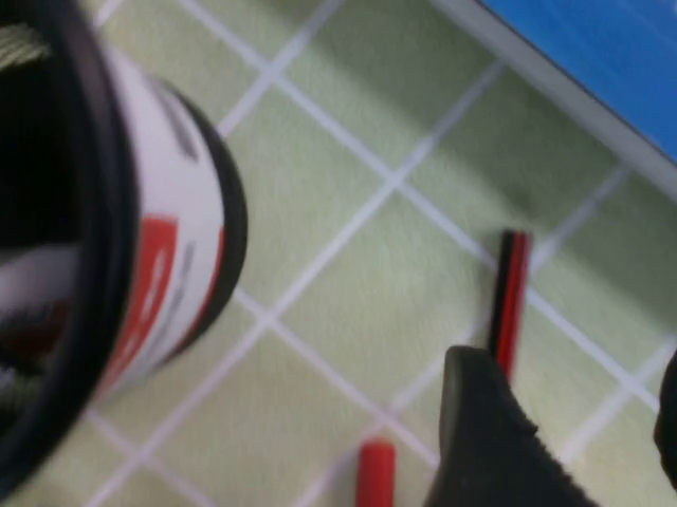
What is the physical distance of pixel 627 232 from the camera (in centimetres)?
15.7

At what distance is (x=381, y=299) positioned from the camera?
0.523 feet

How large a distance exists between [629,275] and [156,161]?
12.1cm

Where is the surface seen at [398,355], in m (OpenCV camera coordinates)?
(0.017, 0.023, 0.160)

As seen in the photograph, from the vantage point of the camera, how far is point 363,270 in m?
0.159

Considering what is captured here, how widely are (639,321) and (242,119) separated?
0.109 meters

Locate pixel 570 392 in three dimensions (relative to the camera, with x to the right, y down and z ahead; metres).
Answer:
(0.059, 0.032, 0.160)

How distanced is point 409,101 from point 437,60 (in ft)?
0.038

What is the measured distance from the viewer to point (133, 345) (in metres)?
0.094

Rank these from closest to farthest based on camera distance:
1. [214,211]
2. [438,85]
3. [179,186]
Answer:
[179,186], [214,211], [438,85]

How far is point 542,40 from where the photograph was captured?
0.398 ft

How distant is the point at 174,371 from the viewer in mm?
162

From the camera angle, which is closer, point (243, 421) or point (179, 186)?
point (179, 186)

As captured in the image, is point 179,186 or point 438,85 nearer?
point 179,186

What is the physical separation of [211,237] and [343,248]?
1.83 inches

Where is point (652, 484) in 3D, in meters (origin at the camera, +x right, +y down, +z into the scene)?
(0.080, 0.056, 0.161)

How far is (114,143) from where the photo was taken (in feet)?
0.215

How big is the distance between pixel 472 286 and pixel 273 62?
0.073 meters

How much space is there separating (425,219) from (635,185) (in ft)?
0.167

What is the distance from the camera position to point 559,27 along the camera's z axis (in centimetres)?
12.0

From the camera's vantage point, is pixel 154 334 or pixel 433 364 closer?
pixel 154 334

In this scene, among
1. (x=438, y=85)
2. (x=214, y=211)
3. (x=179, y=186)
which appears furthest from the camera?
(x=438, y=85)

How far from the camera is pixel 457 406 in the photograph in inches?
3.56
